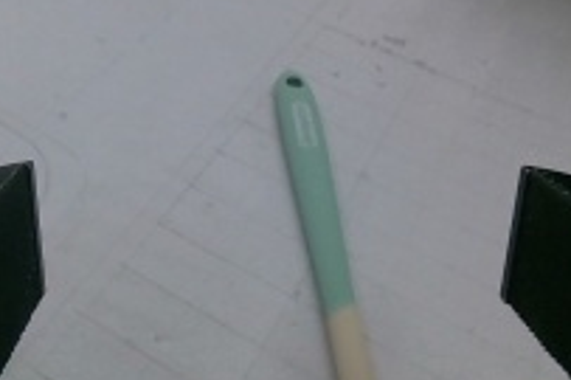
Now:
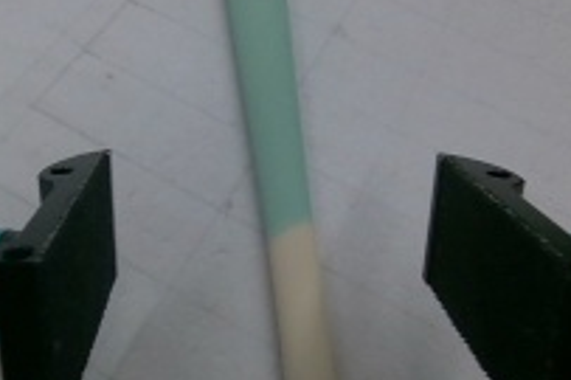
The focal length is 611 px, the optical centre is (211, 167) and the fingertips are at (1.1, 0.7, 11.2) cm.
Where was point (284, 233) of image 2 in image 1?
[337, 312]
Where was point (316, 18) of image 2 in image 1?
[348, 166]
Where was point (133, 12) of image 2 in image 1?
[222, 160]
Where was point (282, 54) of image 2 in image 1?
[328, 192]
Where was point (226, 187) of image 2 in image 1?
[295, 281]
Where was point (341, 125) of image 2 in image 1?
[370, 241]
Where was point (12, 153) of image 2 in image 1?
[149, 255]
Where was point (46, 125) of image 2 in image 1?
[169, 236]
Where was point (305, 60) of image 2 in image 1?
[342, 195]
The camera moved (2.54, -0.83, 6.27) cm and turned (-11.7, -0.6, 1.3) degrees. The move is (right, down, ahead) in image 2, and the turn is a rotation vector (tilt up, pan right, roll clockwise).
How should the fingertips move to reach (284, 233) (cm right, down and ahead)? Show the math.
In image 1: (337, 312)
Lens distortion: small
Corrected for the turn = (337, 312) rotated by (11.7, 0.6, -1.3) degrees = (342, 182)
Shift in x = 342 − 284 = 58 px
Pixels from centre = 342 − 211 = 131 px
Depth = (focal length × move right − pixels from centre × move ahead) ÷ shift = (611 × 2.54 − 131 × 6.27) ÷ 58 = (1551.94 − 821.37) ÷ 58 = 730.57 ÷ 58 = 12.6 cm
Right of the camera = (x − centre x) × depth ÷ focal length = (284 − 211) × 12.6 ÷ 611 = 1.5 cm
Down from the camera = (y − centre y) × depth ÷ focal length = (233 − 167) × 12.6 ÷ 611 = 1.4 cm
Offset = (right, down, depth) − fingertips = (1.5, 1.4, 12.6) − (1.1, 0.7, 11.2) = (0.4, 0.7, 1.4) cm
Between the fingers? maybe
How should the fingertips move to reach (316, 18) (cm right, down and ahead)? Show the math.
In image 1: (348, 166)
Lens distortion: small
Corrected for the turn = (348, 166) rotated by (11.7, 0.6, -1.3) degrees = (356, 36)
Shift in x = 356 − 316 = 40 px
Pixels from centre = 356 − 211 = 145 px
Depth = (focal length × move right − pixels from centre × move ahead) ÷ shift = (611 × 2.54 − 145 × 6.27) ÷ 40 = (1551.94 − 909.15) ÷ 40 = 642.79 ÷ 40 = 16.1 cm
Right of the camera = (x − centre x) × depth ÷ focal length = (316 − 211) × 16.1 ÷ 611 = 2.8 cm
Down from the camera = (y − centre y) × depth ÷ focal length = (18 − 167) × 16.1 ÷ 611 = -3.9 cm
Offset = (right, down, depth) − fingertips = (2.8, -3.9, 16.1) − (1.1, 0.7, 11.2) = (1.7, -4.6, 4.9) cm
Between the fingers? no
